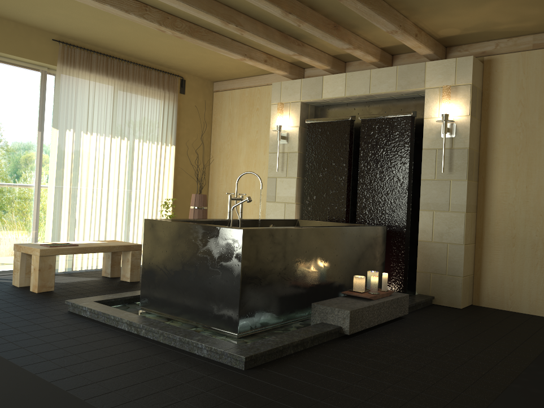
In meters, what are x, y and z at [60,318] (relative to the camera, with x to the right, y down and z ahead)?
(-1.55, 0.84, 3.71)

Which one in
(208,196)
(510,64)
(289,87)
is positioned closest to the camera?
(510,64)

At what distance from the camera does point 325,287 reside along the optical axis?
4.16 meters

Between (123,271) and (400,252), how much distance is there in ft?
9.63

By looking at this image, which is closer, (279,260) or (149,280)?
(279,260)

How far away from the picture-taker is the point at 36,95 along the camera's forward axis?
220 inches

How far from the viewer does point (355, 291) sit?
160 inches

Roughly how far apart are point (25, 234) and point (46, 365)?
128 inches

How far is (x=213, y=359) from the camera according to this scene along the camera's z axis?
2.96 metres

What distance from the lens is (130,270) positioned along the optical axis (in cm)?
533

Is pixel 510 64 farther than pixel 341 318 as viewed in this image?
Yes

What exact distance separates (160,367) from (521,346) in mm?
2517

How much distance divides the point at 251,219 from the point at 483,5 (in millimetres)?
2775

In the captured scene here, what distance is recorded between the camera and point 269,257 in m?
3.57

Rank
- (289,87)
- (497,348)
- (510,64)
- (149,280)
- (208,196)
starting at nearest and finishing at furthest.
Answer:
(497,348) → (149,280) → (510,64) → (289,87) → (208,196)

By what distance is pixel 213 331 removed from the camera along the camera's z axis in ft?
11.6

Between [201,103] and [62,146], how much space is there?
7.43 ft

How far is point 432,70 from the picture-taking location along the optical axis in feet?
16.4

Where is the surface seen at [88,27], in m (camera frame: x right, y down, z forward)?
(-1.93, -1.85, 5.26)

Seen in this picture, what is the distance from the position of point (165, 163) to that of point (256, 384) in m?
4.62

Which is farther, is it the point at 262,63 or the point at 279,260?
the point at 262,63

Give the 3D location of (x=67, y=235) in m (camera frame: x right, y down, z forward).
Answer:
(-2.33, 0.36, 5.73)

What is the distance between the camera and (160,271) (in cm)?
387
